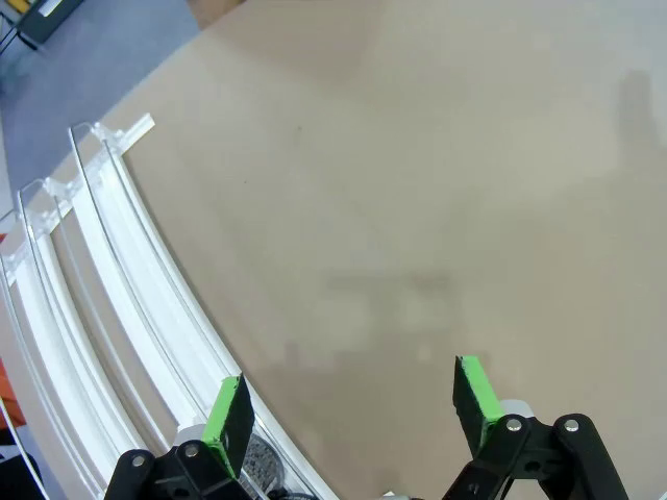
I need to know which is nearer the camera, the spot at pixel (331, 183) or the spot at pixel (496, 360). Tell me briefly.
The spot at pixel (496, 360) is closer.
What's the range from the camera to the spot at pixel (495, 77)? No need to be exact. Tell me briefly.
0.26 m, roughly.
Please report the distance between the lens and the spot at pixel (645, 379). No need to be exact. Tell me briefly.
Somewhere near 0.20 m.
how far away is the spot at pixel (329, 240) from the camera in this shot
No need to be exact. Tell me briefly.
0.26 m from the camera.
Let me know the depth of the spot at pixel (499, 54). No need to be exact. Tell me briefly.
It's roughly 0.26 m from the lens.
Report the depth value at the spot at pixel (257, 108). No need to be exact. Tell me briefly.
Maybe 0.28 m.
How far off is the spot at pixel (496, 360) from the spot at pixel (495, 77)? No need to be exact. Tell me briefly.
About 0.21 m apart.
